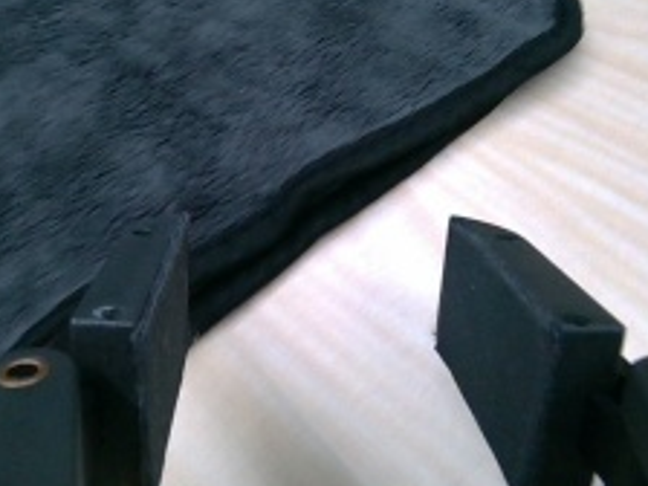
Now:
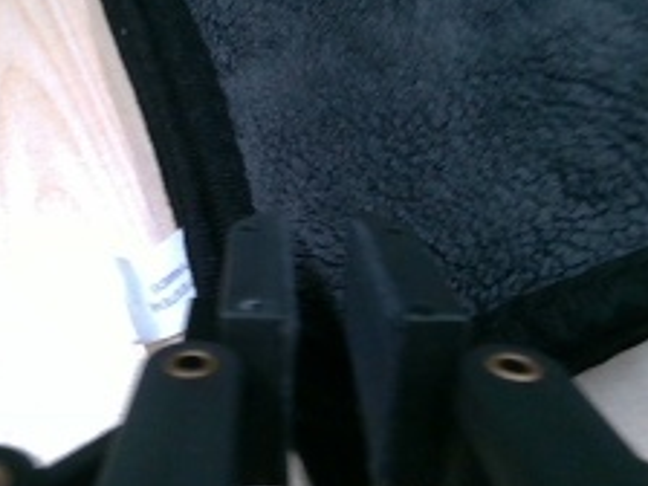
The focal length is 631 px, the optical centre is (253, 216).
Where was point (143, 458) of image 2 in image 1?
on the gripper
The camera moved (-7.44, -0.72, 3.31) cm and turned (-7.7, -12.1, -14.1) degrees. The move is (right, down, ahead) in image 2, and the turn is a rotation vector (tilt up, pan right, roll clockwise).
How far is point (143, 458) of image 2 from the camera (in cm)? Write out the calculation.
In image 1: it moves with the camera, so can't triangulate
Depth by eye ≈ 5.5 cm
